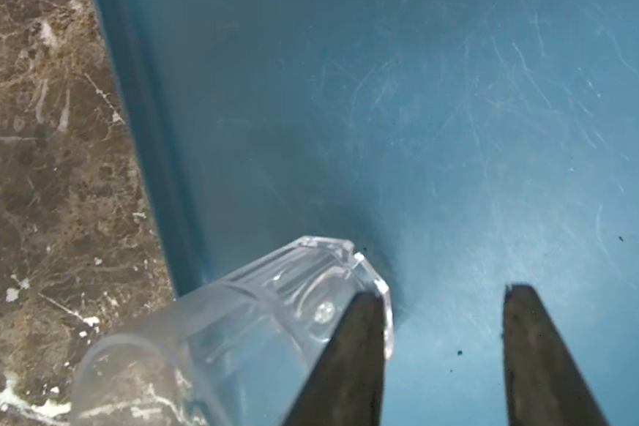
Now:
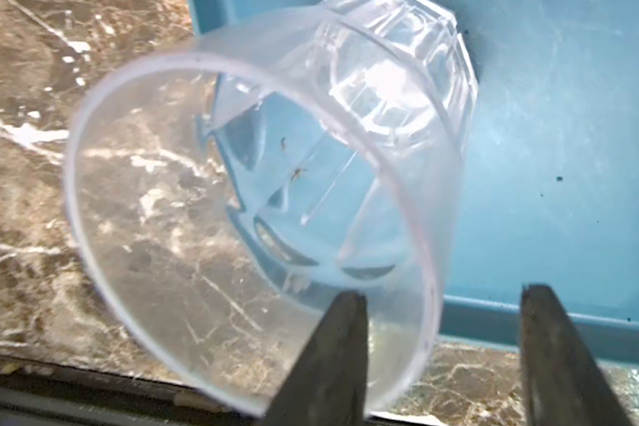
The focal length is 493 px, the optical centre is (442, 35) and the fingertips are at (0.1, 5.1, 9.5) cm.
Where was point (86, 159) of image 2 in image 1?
[90, 418]
